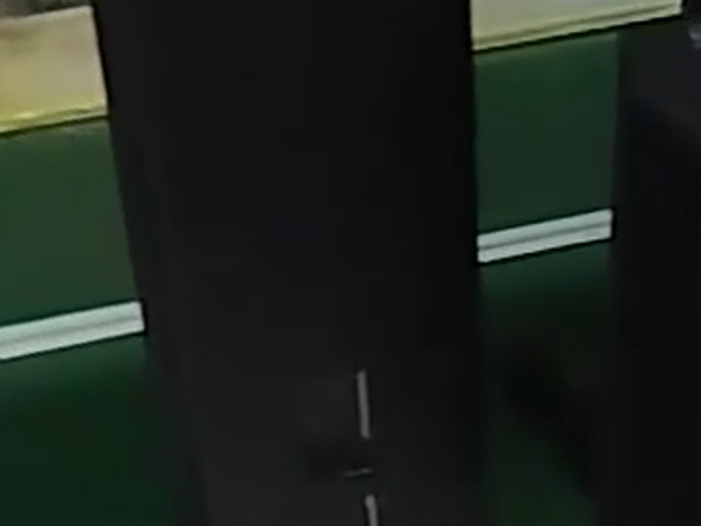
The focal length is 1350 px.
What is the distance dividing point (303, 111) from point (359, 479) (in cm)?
17.5

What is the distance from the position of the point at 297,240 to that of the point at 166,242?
0.055 meters

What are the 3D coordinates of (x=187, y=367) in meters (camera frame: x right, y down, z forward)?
(-0.067, 0.043, 0.556)

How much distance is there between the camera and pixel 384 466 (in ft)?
1.971

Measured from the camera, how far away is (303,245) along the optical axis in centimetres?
55.0

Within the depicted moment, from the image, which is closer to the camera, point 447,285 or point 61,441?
point 447,285

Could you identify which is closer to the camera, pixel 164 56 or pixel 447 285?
pixel 164 56

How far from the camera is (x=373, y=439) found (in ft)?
1.951

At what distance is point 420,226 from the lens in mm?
559

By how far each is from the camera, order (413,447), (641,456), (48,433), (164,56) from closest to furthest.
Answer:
(641,456) → (164,56) → (413,447) → (48,433)

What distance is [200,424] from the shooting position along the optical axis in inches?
22.39

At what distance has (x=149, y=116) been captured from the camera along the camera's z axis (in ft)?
1.648

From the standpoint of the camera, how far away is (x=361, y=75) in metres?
0.521

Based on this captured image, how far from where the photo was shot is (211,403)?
0.564 m

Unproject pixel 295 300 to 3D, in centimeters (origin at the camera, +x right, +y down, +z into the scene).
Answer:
(-2.3, 1.6, 55.6)

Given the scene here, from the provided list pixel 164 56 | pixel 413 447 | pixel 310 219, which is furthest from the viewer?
pixel 413 447

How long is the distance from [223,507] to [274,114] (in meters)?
0.180

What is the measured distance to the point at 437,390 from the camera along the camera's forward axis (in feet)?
1.955

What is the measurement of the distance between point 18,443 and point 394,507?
414 millimetres

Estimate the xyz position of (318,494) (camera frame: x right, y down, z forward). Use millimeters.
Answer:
(-14, 102, 597)

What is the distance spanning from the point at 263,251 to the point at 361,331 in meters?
0.058

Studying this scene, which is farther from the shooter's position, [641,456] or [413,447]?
[413,447]

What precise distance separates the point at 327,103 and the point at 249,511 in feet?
0.616
